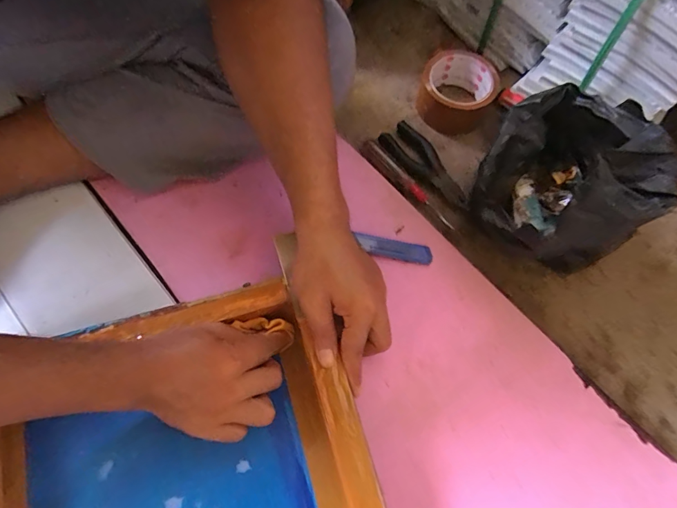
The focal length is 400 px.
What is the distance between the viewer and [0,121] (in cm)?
45.0

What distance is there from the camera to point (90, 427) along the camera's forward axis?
372mm

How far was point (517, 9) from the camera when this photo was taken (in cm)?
50.3

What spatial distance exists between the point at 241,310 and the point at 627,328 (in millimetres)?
432

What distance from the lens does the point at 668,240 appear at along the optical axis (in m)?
0.477

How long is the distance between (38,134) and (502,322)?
0.553 metres

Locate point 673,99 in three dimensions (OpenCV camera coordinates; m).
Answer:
(0.375, -0.171, 0.439)

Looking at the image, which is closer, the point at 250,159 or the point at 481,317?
the point at 481,317

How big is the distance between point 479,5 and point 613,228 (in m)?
0.384

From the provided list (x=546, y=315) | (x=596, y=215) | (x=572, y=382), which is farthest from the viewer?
(x=546, y=315)

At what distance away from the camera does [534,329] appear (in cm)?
41.8

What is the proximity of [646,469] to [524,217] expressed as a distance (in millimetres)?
271

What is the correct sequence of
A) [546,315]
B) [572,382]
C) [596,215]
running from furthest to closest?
1. [546,315]
2. [572,382]
3. [596,215]

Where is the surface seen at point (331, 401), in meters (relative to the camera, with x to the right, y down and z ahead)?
(-0.006, 0.137, 0.359)

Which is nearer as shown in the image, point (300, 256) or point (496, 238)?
point (300, 256)

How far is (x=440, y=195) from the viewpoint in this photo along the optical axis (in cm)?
48.9

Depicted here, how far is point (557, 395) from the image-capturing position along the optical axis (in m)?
0.394

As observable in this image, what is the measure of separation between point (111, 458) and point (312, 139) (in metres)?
0.351

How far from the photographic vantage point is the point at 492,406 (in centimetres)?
39.8

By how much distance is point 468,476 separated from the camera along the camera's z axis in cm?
37.5

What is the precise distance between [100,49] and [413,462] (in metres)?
0.521

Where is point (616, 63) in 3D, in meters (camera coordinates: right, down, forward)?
(0.322, -0.218, 0.458)
